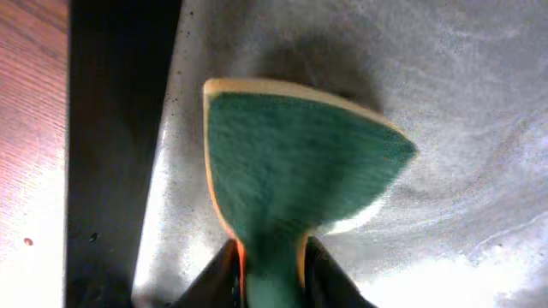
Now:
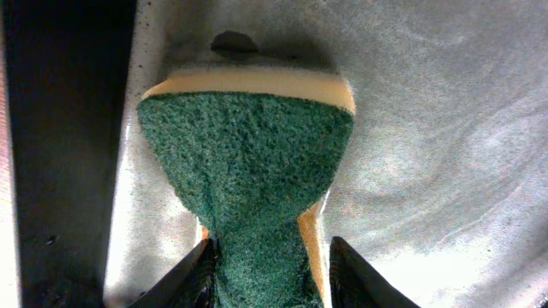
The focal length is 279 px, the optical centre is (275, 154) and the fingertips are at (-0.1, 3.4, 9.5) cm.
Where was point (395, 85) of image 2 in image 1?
[439, 79]
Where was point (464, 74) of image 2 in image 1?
[517, 68]
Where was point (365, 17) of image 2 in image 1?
[402, 21]
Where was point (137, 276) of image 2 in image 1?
[164, 278]
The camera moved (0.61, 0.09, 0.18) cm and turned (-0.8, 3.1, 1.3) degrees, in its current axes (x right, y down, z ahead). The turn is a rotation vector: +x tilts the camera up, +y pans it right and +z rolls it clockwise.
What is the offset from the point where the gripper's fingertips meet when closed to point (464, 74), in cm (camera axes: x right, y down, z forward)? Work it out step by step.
Same point in image 1: (517, 68)
Lens distortion: too large to triangulate
Depth: about 8.8 cm
Right of the camera = (x - centre x) * depth / focal length = (464 - 275) * 8.8 / 279 = 6.0 cm
Down from the camera = (y - centre y) * depth / focal length = (74 - 154) * 8.8 / 279 = -2.5 cm
Offset = (right, down, depth) - fingertips = (6.0, -2.5, 8.8) - (-0.1, 3.4, 9.5) = (6.1, -5.9, -0.7) cm
Between the fingers? no
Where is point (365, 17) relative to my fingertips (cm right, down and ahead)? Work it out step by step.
Same point in image 1: (402, 21)
Lens distortion: small
Corrected for the turn = (402, 21) rotated by (0.8, -3.1, -1.3) degrees = (382, 17)
Shift in x = 382 - 365 = 17 px
Pixels from centre = 382 - 275 = 107 px
Depth = (focal length * move right - pixels from centre * move ahead) / shift = (279 * 0.61 - 107 * 0.18) / 17 = (170.19 - 19.26) / 17 = 150.93 / 17 = 8.9 cm
Right of the camera = (x - centre x) * depth / focal length = (365 - 275) * 8.9 / 279 = 2.9 cm
Down from the camera = (y - centre y) * depth / focal length = (17 - 154) * 8.9 / 279 = -4.4 cm
Offset = (right, down, depth) - fingertips = (2.9, -4.4, 8.9) - (-0.1, 3.4, 9.5) = (3.0, -7.8, -0.6) cm
Between the fingers? no
